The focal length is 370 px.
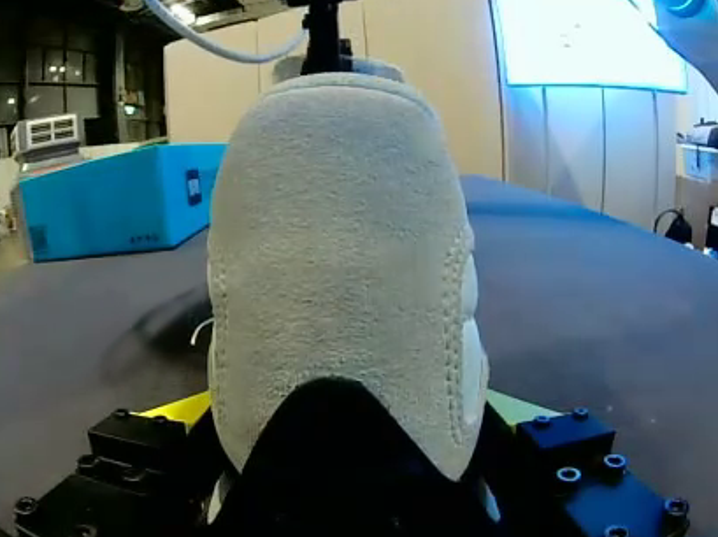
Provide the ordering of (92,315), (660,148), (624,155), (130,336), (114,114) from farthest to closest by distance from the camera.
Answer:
(114,114), (624,155), (660,148), (92,315), (130,336)

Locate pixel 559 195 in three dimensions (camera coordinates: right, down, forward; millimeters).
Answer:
(1327, -469, 2173)

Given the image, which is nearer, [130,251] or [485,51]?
[130,251]

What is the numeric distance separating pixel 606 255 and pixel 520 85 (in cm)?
188.8

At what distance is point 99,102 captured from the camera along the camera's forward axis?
4.74m

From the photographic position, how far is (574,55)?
4.839ft

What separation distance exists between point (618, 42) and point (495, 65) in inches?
31.64

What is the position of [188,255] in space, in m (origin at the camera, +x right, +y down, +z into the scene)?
(-0.210, -0.015, 0.425)

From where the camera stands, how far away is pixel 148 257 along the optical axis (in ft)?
1.40

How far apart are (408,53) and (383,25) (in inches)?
9.82

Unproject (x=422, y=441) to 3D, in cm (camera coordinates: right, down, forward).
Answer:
(1.4, 3.9, 7.7)

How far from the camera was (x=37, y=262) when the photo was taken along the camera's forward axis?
448 millimetres

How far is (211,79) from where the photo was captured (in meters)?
2.30

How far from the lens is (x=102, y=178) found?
0.41 m

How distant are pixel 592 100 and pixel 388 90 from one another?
259.3 cm

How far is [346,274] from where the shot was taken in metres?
0.08

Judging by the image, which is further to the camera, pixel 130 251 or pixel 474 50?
pixel 474 50

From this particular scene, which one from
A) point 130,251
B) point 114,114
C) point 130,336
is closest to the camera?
point 130,336

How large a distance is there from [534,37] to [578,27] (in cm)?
27.6

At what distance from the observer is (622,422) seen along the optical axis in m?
0.12

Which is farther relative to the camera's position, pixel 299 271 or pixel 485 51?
pixel 485 51

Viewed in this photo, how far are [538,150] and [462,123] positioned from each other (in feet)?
1.69

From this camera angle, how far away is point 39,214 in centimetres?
42.2
